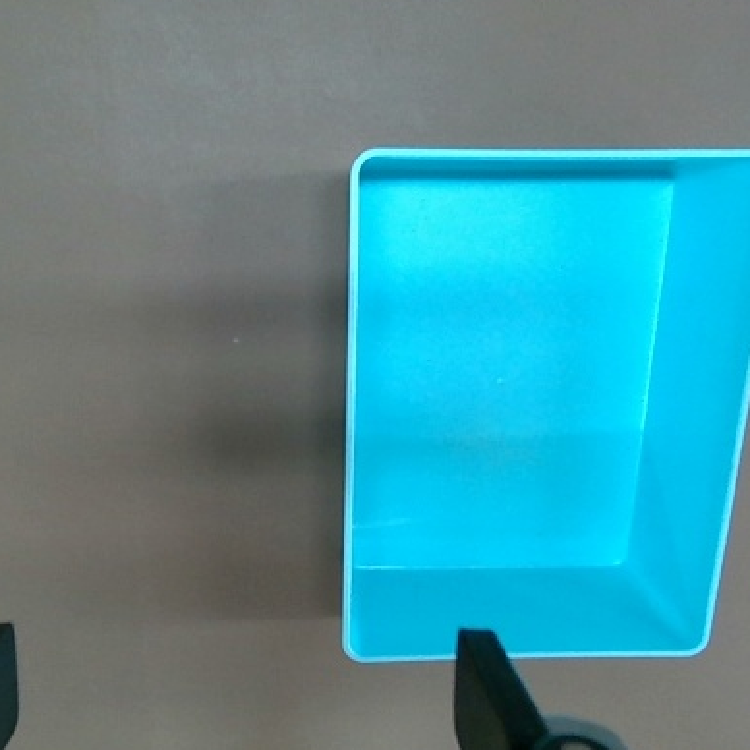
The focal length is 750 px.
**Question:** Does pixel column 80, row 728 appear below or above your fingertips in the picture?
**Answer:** Below.

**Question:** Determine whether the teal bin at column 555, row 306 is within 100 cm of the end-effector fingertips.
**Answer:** Yes.

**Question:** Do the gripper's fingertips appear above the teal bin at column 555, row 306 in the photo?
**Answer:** No.

